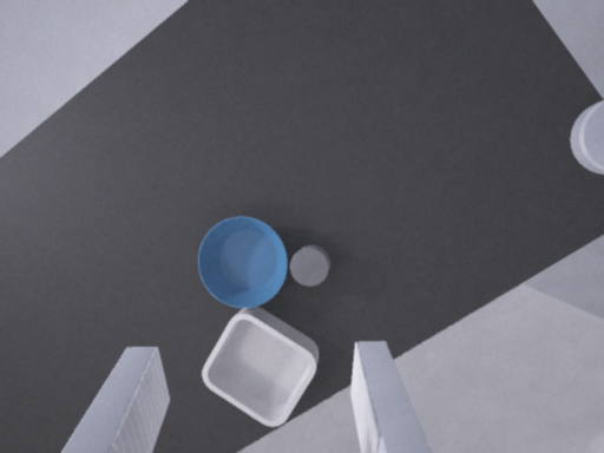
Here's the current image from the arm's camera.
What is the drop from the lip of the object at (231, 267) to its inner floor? 30mm
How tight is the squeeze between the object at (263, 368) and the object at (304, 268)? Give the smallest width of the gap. 67mm
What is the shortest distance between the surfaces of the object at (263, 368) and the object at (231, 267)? 5mm
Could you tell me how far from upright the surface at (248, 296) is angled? 31°
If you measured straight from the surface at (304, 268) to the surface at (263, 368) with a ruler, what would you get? 164mm
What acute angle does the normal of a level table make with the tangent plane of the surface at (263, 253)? 90°
